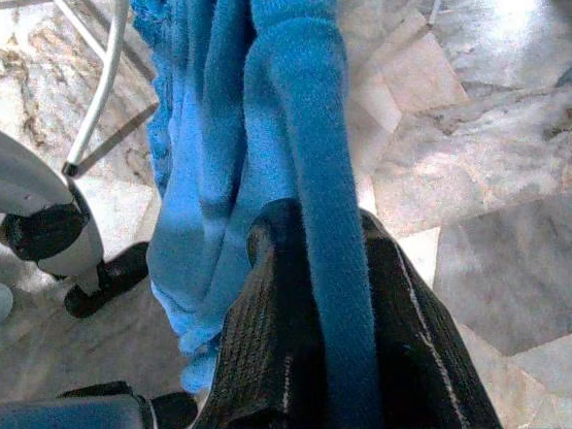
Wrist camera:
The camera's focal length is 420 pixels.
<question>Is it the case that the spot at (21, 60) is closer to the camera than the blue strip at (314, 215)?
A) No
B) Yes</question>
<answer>A)</answer>
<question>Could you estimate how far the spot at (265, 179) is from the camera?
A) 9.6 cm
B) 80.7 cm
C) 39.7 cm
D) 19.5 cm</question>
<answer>A)</answer>
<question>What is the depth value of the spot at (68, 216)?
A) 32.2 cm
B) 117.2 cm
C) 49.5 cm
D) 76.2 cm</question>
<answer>C)</answer>
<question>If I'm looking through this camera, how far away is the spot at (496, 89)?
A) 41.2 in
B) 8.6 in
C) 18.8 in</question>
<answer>A)</answer>
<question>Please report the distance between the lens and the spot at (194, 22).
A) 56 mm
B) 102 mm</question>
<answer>B)</answer>
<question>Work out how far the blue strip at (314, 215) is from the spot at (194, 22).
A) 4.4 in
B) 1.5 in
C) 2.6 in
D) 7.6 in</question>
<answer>C)</answer>
